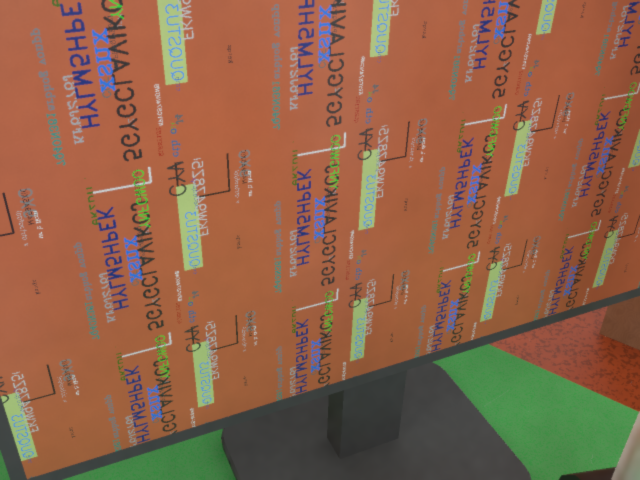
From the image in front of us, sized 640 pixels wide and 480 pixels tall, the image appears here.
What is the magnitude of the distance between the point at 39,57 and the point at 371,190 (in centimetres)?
20.2

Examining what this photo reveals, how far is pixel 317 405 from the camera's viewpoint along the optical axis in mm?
632

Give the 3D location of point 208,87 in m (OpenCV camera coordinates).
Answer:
(-0.056, -0.076, 0.356)

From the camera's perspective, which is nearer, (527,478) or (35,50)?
(35,50)

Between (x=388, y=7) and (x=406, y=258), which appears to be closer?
(x=388, y=7)

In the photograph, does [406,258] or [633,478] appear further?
[406,258]

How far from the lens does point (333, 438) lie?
0.59 meters

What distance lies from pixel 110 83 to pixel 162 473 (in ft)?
1.18

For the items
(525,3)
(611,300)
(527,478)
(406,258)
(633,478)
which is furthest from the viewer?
(611,300)

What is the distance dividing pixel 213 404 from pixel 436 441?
8.65 inches

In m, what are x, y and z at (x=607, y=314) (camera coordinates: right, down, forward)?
(0.798, 0.207, 1.981)

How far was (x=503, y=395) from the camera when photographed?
66.1cm

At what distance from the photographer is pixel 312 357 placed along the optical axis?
0.49 metres

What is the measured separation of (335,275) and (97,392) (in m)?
0.16

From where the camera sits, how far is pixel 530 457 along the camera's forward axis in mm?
602

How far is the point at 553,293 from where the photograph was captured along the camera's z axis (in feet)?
1.87

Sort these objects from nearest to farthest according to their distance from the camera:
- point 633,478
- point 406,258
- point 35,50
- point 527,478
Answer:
point 35,50, point 633,478, point 406,258, point 527,478

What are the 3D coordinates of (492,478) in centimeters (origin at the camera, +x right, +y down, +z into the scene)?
(13.8, 19.1, 57.1)

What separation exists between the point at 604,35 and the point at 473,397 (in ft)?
1.14

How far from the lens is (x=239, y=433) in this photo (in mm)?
603

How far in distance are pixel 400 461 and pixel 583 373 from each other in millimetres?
1466

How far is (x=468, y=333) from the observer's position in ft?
1.81

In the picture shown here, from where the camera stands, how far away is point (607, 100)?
48.0 centimetres
